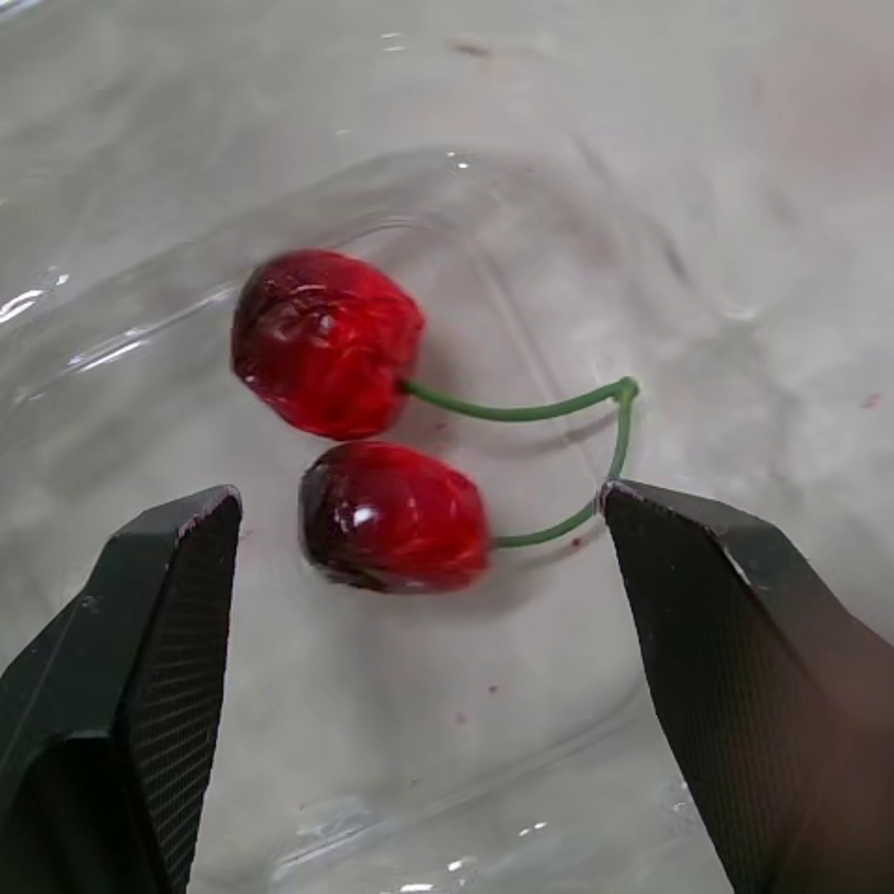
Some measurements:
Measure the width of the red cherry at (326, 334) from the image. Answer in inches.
1.2 in.
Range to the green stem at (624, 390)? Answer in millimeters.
135 mm.
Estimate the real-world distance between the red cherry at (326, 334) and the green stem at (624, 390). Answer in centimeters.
5.7 cm.
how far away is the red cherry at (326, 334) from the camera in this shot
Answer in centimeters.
11.9 cm.
